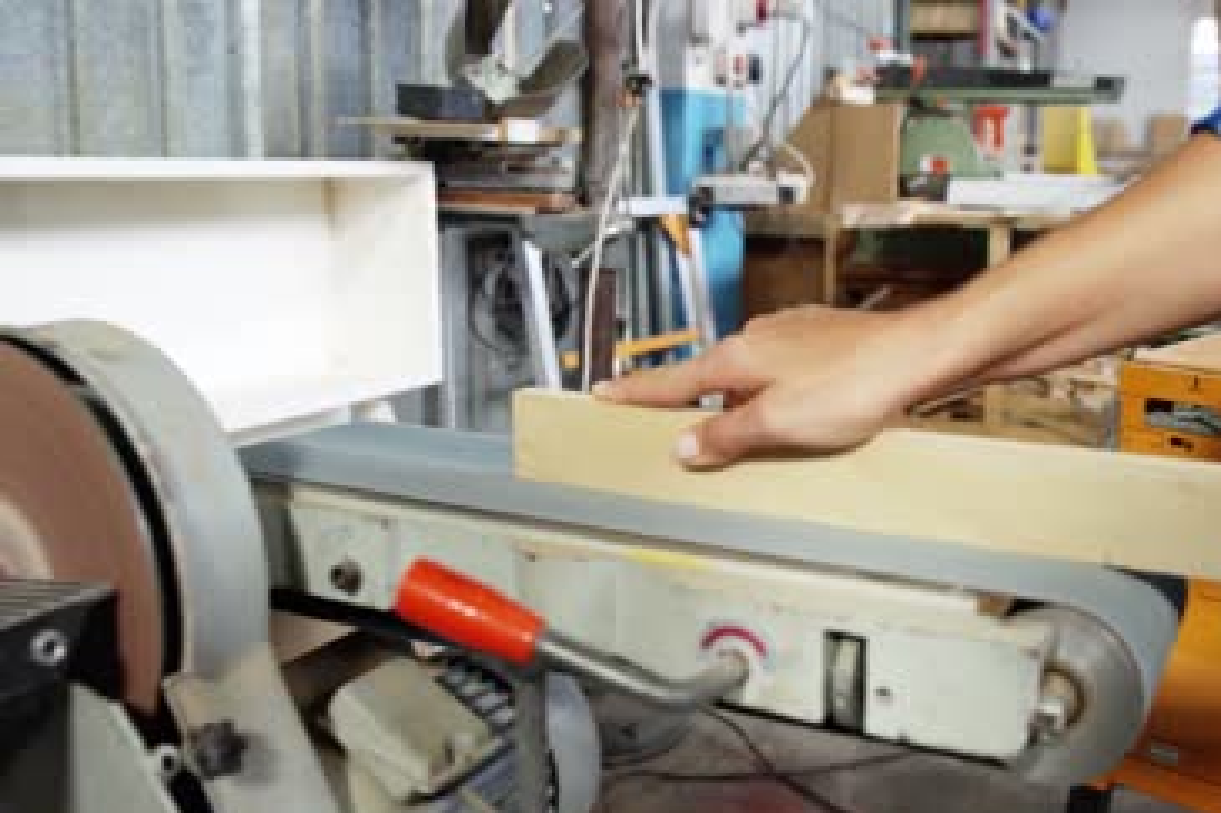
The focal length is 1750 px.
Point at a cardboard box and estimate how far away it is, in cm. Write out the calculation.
Position in the image: (851, 152)
Edges: (827, 209), (871, 105)
Span in the image = √((871 − 827)² + (209 − 105)²) = 113 px
True span ≈ 25.5 cm
Depth = focal length × true span / span in the image = 1750 × 25.5 / 113 = 394.9 cm
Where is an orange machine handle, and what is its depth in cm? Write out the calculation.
Position in the image: (470, 613)
Edges: (403, 583), (536, 644)
Span in the image = √((536 − 403)² + (644 − 583)²) = 146 px
True span ≈ 8.6 cm
Depth = focal length × true span / span in the image = 1750 × 8.6 / 146 = 103.1 cm
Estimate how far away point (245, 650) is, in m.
1.166
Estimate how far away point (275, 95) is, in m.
2.479
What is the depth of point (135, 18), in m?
2.184
